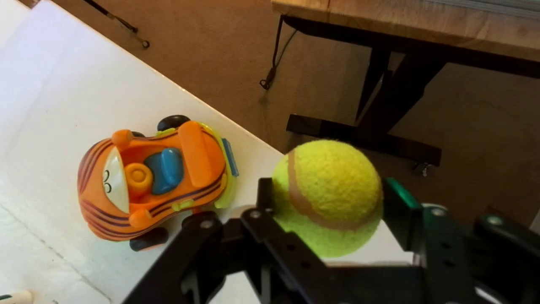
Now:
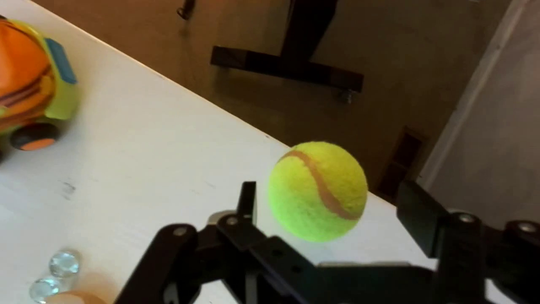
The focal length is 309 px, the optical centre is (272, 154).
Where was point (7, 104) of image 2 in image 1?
[195, 198]
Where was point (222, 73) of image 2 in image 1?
[295, 138]
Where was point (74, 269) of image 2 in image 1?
out of view
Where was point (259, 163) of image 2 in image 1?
hidden
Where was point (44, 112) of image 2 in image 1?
[214, 203]
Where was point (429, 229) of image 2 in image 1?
on the gripper
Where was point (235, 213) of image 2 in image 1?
on the gripper
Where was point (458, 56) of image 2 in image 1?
out of view
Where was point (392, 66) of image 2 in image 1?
[472, 141]
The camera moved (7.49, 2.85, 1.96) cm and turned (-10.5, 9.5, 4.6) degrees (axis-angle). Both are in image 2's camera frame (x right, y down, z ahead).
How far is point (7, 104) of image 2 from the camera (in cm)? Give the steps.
Match in image 1: (195, 198)
Lens distortion: small
Without the rotation = (195, 198) rotated by (10.5, -9.5, -4.6) degrees = (141, 150)
Shift in x = 141 - 7 = 134 px
Pixels from centre = 141 - 272 = -131 px
Depth = (focal length * move right - pixels from centre * move ahead) / shift = (309 * 7.49 - (-131) * 1.96) / 134 = (2314.41 - (-256.76)) / 134 = 2571.17 / 134 = 19.2 cm
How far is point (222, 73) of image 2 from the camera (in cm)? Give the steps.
Match in image 1: (295, 138)
Lens distortion: small
Without the rotation = (295, 138) rotated by (10.5, -9.5, -4.6) degrees = (240, 80)
Shift in x = 240 - 222 = 18 px
Pixels from centre = 240 - 272 = -32 px
Depth = (focal length * move right - pixels from centre * move ahead) / shift = (309 * 7.49 - (-32) * 1.96) / 18 = (2314.41 - (-62.72)) / 18 = 2377.13 / 18 = 132.1 cm
